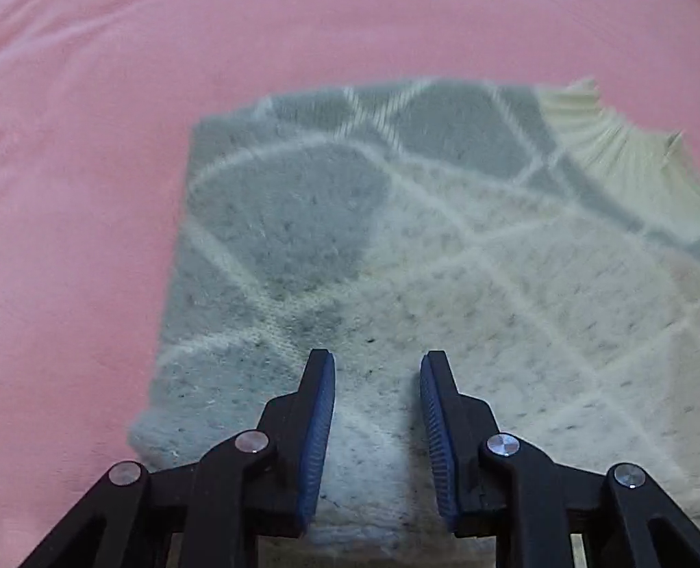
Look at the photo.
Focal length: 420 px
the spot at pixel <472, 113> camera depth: 7.4 inches
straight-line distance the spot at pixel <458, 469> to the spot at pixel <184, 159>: 6.1 inches
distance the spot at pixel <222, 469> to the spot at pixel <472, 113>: 7.4 inches
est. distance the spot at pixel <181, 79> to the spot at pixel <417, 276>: 6.1 inches
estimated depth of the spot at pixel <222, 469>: 2.8 inches
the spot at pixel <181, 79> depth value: 7.2 inches
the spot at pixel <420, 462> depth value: 4.3 inches
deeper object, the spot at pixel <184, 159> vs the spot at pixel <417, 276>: the spot at pixel <184, 159>
